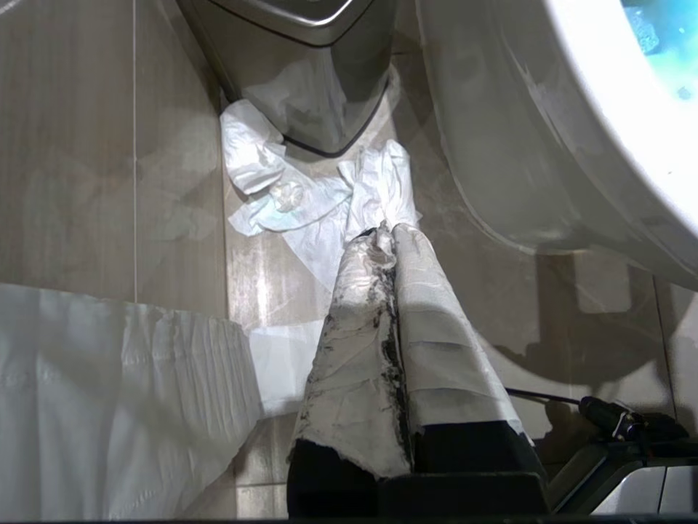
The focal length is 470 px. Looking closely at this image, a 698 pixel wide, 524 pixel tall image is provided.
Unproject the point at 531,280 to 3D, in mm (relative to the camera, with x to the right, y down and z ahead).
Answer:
(271, 28, 694)

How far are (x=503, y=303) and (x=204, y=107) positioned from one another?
1.665 feet

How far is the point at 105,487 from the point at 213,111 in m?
0.62

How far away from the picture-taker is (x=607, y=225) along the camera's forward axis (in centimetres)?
40.9

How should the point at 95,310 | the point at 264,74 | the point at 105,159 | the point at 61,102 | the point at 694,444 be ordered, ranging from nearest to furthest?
the point at 95,310 < the point at 61,102 < the point at 105,159 < the point at 694,444 < the point at 264,74

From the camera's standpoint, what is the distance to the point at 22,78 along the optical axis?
0.927ft

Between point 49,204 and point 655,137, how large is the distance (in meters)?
0.37

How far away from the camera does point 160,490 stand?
201 mm

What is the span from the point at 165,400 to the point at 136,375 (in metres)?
0.04

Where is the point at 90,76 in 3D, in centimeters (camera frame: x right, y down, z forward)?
(-19.8, -14.3, 35.7)

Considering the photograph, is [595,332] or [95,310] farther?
[595,332]

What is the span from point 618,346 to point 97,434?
71.1 centimetres

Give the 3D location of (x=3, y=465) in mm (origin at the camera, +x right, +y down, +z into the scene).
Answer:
(-86, 51, 113)

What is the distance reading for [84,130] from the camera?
1.128 feet

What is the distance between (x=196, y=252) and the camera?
0.58m

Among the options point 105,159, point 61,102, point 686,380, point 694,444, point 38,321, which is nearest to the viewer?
point 38,321

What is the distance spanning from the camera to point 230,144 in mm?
706

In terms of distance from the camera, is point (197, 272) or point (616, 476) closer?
point (616, 476)

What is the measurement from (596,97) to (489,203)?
0.39 m

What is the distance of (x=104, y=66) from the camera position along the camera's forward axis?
38.0cm

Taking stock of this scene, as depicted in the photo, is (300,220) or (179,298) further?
(300,220)

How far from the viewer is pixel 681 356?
2.222ft

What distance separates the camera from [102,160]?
0.37m
